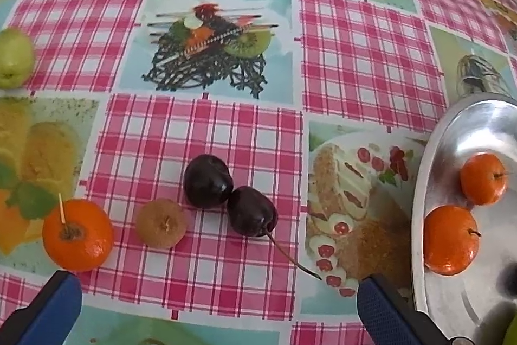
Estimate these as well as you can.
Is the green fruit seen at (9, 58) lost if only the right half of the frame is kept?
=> yes
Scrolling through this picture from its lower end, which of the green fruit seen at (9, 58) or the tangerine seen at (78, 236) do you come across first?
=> the tangerine
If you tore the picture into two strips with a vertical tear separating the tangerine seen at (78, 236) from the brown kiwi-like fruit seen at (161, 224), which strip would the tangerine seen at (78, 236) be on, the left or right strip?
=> left
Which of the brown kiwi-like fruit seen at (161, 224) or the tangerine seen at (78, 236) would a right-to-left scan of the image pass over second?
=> the tangerine
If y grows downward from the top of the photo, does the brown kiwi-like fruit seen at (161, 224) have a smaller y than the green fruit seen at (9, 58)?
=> no
